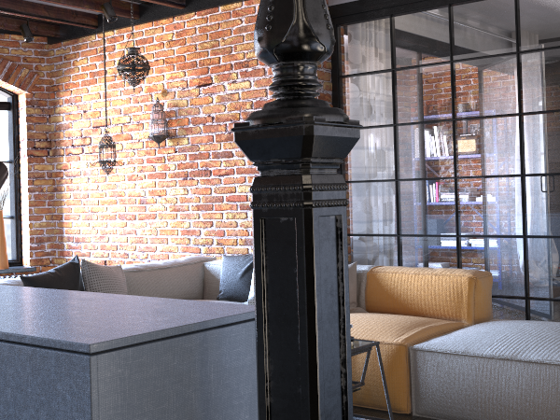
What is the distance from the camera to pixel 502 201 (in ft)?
17.3

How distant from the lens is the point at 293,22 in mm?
1638

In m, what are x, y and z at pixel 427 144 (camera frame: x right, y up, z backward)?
(0.97, 0.44, -5.56)

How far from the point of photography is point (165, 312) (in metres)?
2.02

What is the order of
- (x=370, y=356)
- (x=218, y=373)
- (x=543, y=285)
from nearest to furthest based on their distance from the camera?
(x=218, y=373)
(x=370, y=356)
(x=543, y=285)

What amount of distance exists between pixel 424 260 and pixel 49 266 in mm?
3637

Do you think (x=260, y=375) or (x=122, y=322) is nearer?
(x=260, y=375)

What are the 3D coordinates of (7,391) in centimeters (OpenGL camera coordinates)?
(-59, -39, -175)

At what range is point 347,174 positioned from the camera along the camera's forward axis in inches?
233

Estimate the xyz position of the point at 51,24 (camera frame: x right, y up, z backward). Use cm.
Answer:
(-205, 167, -727)

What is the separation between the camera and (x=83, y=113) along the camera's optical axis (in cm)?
726

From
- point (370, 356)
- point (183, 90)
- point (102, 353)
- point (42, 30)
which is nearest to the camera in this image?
point (102, 353)

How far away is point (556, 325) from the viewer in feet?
14.5

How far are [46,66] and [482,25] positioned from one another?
408 cm

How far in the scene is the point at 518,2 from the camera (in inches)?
204

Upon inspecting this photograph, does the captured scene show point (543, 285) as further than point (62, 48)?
No

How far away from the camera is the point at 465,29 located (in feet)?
17.6

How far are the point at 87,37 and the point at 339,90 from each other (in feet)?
8.43

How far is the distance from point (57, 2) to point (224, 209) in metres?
2.01

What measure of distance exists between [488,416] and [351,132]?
266 cm

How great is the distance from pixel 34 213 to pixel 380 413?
14.2 ft

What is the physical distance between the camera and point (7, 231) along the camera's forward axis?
43.0 m

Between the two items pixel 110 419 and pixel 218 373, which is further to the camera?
pixel 218 373
